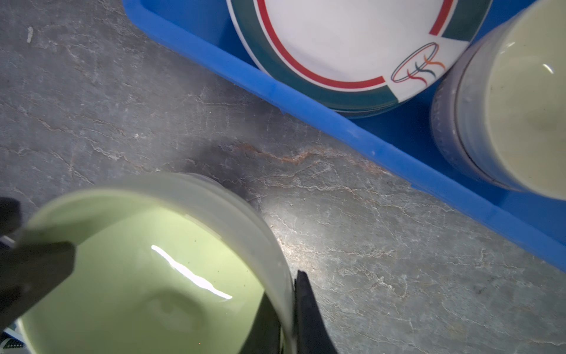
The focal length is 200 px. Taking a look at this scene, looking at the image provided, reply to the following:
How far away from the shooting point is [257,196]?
23.0 centimetres

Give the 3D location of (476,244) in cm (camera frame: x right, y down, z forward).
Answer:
(21.0, 7.6, 21.9)

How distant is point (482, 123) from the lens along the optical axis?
0.116 meters

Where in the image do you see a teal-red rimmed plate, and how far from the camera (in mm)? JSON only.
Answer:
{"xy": [337, 40], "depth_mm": 167}

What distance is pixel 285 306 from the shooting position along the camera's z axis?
0.229 ft

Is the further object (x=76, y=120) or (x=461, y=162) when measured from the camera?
(x=76, y=120)

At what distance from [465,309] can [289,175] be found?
248 millimetres

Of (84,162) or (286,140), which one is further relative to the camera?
(84,162)

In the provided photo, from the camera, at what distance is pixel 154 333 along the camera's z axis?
0.109m

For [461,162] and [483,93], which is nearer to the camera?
[483,93]

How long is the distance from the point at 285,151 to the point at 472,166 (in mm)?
157

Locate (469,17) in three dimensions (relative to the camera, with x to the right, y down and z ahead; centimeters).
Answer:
(13.7, -10.7, 14.8)

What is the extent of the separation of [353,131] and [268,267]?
0.282 feet

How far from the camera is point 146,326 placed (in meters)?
0.109

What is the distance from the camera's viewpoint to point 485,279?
0.222 metres

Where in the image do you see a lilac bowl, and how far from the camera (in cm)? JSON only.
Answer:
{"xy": [520, 101], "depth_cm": 10.6}

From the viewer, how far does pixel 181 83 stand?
0.726ft

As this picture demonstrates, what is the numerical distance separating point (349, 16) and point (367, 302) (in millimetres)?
278

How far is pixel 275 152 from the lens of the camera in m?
0.223
